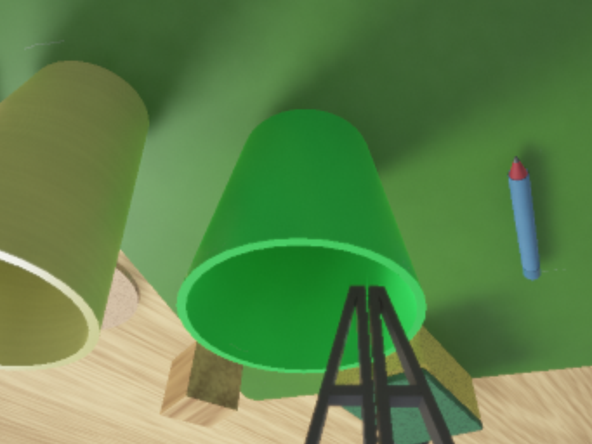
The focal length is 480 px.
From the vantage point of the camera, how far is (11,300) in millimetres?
176

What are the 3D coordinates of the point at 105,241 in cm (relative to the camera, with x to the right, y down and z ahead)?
(-5.8, 0.5, 15.0)

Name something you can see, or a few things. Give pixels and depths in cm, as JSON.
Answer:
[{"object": "cube", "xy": [202, 387], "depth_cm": 33.5}, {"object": "cup", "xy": [297, 287], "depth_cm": 21.5}, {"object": "pen", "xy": [525, 219], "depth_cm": 23.3}]

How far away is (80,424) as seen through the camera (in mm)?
477

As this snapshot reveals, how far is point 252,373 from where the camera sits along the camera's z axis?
389 millimetres

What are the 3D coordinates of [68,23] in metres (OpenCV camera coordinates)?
(-0.084, -0.075, 0.175)

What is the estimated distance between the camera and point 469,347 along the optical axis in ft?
1.146

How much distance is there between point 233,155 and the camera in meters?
0.220

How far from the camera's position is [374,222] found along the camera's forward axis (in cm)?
15.2

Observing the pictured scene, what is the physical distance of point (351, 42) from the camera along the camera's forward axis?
175 millimetres

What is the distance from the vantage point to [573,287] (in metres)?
0.290
